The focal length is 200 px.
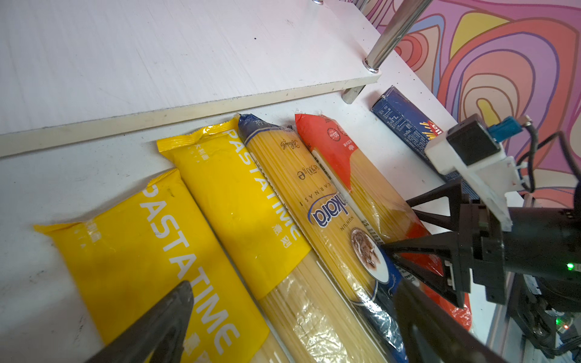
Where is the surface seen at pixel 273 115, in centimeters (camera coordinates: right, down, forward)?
(-2.7, -8.2, 28.7)

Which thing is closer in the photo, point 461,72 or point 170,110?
point 170,110

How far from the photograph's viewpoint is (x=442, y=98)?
0.608 meters

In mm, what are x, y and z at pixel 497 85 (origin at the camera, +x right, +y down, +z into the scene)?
(517, -217, 513)

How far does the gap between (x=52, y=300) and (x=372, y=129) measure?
1.354 ft

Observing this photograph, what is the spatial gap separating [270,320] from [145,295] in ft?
0.299

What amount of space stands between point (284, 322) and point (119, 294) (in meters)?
0.114

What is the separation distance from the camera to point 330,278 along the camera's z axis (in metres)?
0.187

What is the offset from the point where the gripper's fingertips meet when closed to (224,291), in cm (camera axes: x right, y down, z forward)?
(-5.0, 2.8, 5.7)

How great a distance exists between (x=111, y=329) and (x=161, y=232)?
5.6 cm

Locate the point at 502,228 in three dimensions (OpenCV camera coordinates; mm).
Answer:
(186, 42, 180)

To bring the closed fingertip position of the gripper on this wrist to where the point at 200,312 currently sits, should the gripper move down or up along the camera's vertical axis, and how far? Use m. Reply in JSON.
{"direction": "down", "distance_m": 0.035}

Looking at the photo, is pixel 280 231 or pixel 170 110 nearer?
pixel 170 110

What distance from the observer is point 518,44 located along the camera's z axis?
18.36 inches

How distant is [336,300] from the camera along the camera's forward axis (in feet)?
0.588

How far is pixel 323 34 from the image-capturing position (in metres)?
0.312

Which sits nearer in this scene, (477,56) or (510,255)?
(510,255)

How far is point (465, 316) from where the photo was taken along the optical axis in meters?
0.209

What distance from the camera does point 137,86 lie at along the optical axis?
0.495 ft

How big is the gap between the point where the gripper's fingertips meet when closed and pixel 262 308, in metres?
0.089

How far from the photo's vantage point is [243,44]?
0.733 feet

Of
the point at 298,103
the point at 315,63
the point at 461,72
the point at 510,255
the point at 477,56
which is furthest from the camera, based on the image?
the point at 461,72

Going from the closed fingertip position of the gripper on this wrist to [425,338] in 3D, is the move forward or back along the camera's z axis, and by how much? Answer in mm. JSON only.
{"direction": "back", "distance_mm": 18}

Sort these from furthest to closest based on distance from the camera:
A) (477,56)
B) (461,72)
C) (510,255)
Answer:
(461,72), (477,56), (510,255)

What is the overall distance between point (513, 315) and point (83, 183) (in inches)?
21.25

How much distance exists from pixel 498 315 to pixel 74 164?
52.5cm

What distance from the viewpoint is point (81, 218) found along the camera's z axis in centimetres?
15.6
